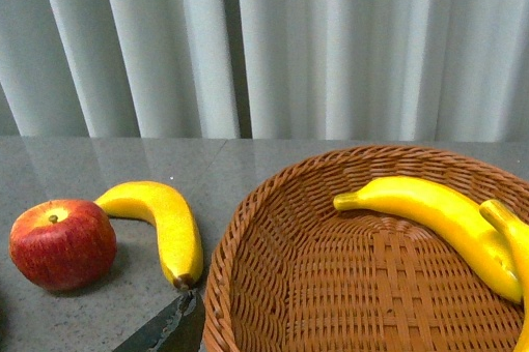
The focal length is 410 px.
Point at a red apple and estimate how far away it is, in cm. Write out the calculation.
Position in the image: (62, 242)
Endpoints: (60, 199), (65, 290)
Size in pixels = √((65 − 60)² + (290 − 199)²) = 91 px
Real size ≈ 7.2 cm
Distance = focal length × real size ÷ size in pixels = 410 × 7.2 ÷ 91 = 32.4 cm
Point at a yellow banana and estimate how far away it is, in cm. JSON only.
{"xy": [155, 203], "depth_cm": 38.6}
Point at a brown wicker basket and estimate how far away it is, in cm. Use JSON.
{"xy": [356, 334], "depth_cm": 27.5}
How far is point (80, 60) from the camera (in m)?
0.579
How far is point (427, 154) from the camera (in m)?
0.402
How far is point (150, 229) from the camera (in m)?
0.406
